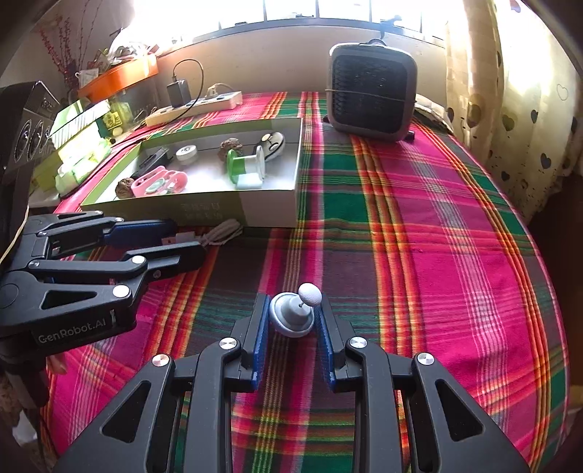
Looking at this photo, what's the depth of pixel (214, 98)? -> In camera coordinates, pixel (214, 98) has a depth of 402 millimetres.
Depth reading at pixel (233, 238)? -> Pixel (233, 238) appears at a camera distance of 165 millimetres.
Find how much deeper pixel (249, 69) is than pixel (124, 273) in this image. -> Taking pixel (124, 273) as the reference, pixel (249, 69) is farther away by 397 millimetres.
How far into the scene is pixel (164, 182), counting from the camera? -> Seen from the camera, pixel (164, 182) lies at a depth of 187 millimetres.
